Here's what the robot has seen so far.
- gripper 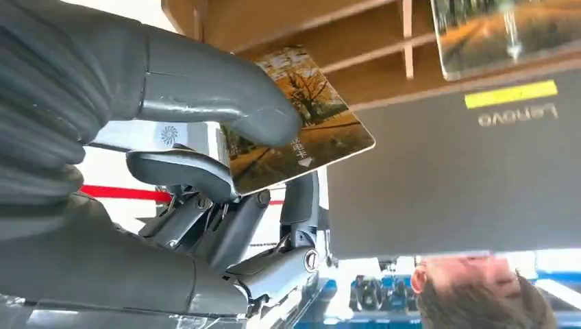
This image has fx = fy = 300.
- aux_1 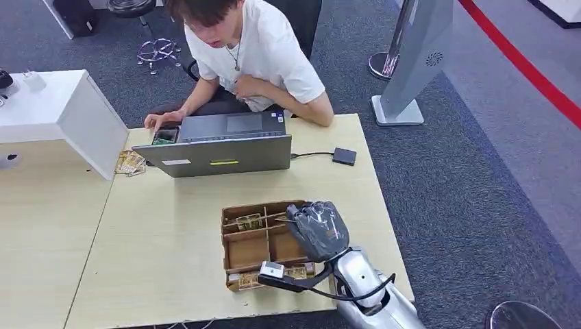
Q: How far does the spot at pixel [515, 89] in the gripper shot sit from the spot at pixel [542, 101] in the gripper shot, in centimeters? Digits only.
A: 2.4
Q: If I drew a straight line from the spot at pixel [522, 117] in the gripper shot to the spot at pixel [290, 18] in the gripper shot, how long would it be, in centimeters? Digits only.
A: 25.1
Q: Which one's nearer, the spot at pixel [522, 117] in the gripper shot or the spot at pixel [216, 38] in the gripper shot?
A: spot at pixel [216, 38] in the gripper shot
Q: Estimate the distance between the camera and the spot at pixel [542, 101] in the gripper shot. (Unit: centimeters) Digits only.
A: 26.6
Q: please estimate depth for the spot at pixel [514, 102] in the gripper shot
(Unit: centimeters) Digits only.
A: 27.4
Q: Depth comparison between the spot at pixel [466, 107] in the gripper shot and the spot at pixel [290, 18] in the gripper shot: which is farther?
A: spot at pixel [466, 107] in the gripper shot
